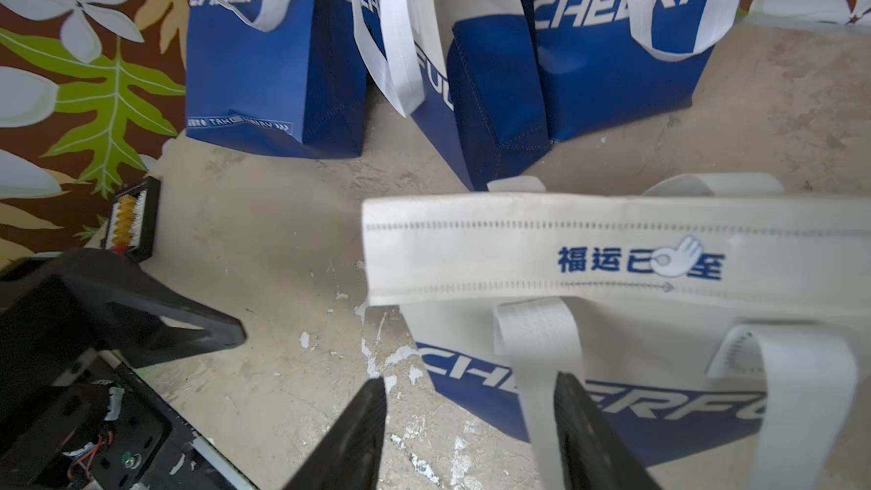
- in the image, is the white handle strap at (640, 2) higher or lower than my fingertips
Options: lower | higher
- higher
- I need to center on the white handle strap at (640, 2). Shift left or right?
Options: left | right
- right
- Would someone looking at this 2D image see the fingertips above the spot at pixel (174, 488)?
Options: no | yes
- yes
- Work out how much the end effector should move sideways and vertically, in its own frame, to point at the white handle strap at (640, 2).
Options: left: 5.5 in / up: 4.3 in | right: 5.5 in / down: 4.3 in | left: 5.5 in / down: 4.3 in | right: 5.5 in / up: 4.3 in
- right: 5.5 in / up: 4.3 in
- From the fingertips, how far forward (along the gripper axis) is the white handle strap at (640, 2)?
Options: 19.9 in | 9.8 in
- 9.8 in
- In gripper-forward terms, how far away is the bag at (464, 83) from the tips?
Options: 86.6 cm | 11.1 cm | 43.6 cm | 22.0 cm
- 22.0 cm
